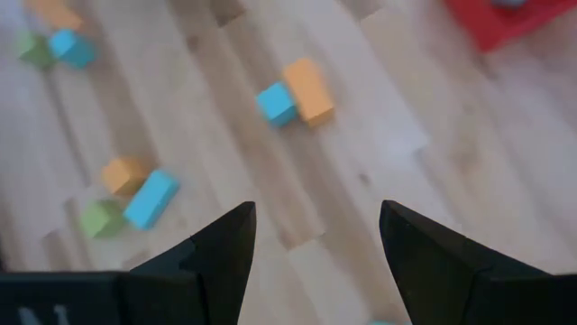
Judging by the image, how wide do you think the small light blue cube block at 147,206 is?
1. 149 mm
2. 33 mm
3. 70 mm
2
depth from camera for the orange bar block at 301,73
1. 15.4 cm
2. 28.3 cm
2
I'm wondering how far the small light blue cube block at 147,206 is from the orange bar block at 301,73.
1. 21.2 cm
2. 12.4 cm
1
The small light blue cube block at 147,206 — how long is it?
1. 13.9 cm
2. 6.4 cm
2
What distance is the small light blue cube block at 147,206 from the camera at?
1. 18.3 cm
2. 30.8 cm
2
